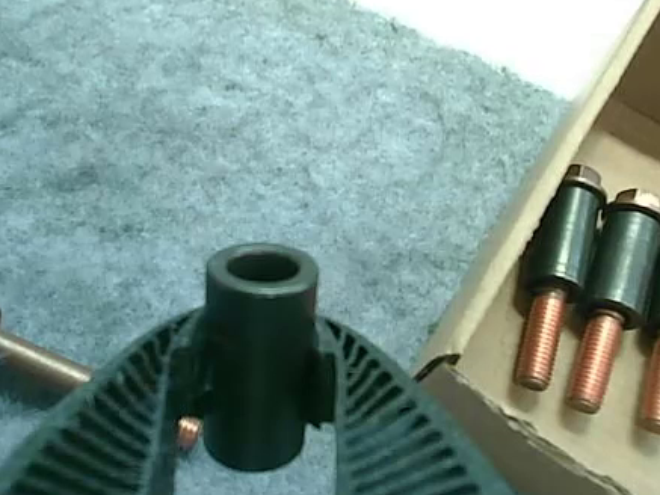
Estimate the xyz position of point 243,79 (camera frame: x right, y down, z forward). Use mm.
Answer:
(-31, -61, 243)

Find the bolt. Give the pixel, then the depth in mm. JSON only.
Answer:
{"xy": [27, 356], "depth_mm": 182}

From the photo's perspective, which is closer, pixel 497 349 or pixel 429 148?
pixel 497 349

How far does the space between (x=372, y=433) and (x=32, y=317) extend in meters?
0.137

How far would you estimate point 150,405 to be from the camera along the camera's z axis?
3.85 inches

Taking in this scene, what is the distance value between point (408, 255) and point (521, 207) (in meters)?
0.048

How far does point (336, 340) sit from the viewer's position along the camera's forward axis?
0.117 metres

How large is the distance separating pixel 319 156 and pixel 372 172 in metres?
0.019

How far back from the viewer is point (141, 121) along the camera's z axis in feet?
0.749

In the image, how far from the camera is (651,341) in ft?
0.728

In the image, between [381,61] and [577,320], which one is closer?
[577,320]

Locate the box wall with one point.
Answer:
[503,399]

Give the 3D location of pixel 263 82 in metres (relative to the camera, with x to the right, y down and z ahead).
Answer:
(-0.024, -0.060, 0.244)

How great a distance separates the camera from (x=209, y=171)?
225 mm

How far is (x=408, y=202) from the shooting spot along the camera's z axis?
23.2 cm

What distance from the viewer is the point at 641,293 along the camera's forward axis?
21.0 centimetres

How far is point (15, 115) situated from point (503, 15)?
7.53 inches

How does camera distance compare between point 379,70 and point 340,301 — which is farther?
point 379,70

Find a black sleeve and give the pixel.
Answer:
(262, 281)

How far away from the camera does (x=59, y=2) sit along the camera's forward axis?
0.245m
